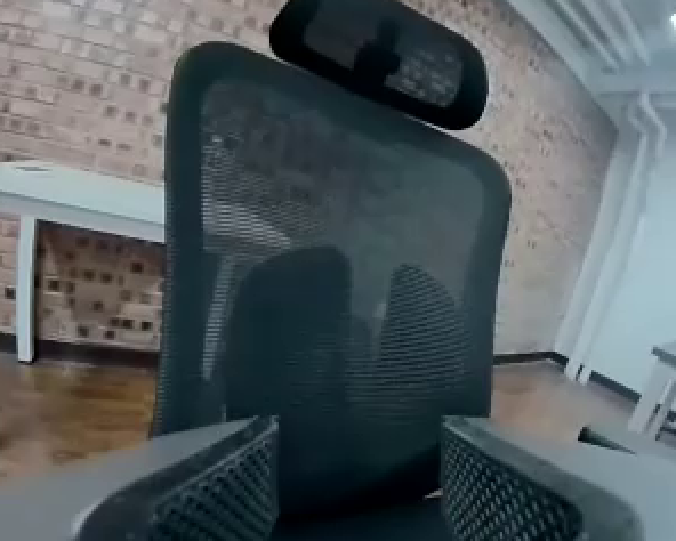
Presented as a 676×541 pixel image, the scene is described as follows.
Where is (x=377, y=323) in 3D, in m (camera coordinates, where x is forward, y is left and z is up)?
(0.390, -0.046, -0.061)

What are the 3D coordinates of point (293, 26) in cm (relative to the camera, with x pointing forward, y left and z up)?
(37.8, 5.9, 30.9)

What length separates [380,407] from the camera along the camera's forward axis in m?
0.384

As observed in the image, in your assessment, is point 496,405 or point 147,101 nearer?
point 147,101

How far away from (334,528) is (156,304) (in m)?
1.135

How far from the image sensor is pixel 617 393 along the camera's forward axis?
7.187ft

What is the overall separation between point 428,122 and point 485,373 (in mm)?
392

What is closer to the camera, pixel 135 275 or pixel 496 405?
pixel 135 275

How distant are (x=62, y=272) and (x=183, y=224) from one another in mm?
1131

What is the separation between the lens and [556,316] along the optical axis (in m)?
2.682

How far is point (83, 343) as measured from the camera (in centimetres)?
115.8

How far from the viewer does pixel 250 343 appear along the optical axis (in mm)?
327

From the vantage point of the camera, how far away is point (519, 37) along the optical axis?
1650 mm

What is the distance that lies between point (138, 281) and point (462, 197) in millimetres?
1189

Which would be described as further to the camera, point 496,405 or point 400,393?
point 496,405

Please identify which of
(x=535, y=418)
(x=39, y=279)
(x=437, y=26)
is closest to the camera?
(x=437, y=26)

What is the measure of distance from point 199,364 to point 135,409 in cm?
103.4

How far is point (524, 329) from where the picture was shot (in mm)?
2476

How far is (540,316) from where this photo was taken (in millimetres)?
2543

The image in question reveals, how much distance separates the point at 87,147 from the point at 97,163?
0.064 meters

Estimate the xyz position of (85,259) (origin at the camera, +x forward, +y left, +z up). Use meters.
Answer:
(1.086, 0.904, 0.035)

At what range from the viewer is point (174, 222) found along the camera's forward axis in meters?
0.306

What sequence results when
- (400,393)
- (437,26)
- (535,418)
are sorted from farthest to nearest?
(535,418), (437,26), (400,393)
